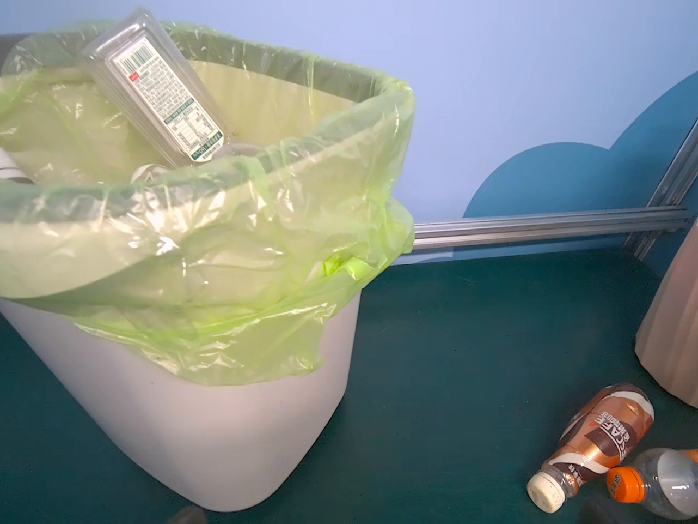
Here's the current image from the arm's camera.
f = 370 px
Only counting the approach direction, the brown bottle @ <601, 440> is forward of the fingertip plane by 0.20 meters.
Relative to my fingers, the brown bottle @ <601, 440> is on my right.
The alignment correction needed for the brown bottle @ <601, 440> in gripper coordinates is 0.22 meters right and 0.19 meters down.
